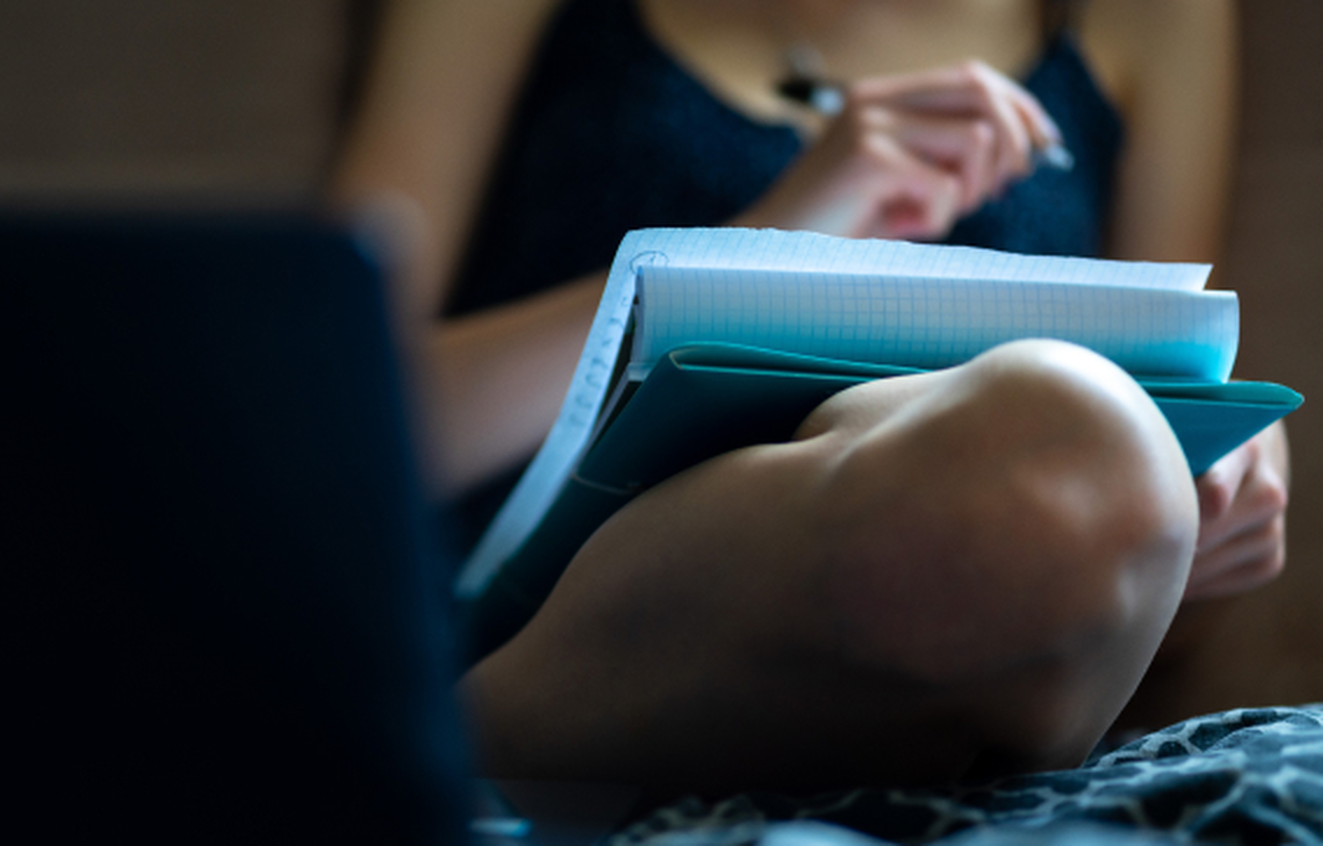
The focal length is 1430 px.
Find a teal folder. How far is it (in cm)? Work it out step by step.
Location: (768, 414)
Edge pixels: (468, 610), (1298, 393)
Span in the image = √((1298 − 468)² + (610 − 393)²) = 858 px
Actual span ≈ 29.9 cm
Distance from the camera = focal length × actual span / span in the image = 1430 × 29.9 / 858 = 49.8 cm
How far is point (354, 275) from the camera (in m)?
0.301
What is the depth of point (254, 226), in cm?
29.6
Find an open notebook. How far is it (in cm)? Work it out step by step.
Location: (821, 342)
Edge pixels: (542, 447), (1233, 294)
Span in the image = √((1233 − 542)² + (447 − 294)²) = 708 px
Actual span ≈ 25.1 cm
Distance from the camera = focal length × actual span / span in the image = 1430 × 25.1 / 708 = 50.7 cm
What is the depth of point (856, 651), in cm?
43.4
